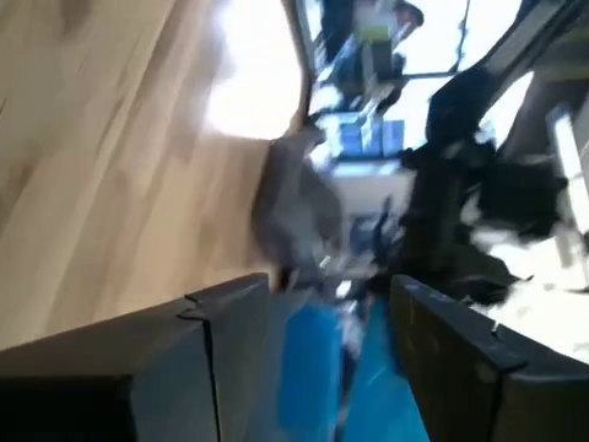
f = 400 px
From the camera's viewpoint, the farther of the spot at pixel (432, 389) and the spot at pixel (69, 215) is the spot at pixel (69, 215).
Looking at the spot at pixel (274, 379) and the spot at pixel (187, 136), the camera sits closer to the spot at pixel (187, 136).
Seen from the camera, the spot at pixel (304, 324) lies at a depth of 19.7 inches.
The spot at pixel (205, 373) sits 2.4 inches from the camera.
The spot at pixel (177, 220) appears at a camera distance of 13.7 inches.
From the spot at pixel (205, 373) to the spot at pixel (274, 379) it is 16.6 inches.
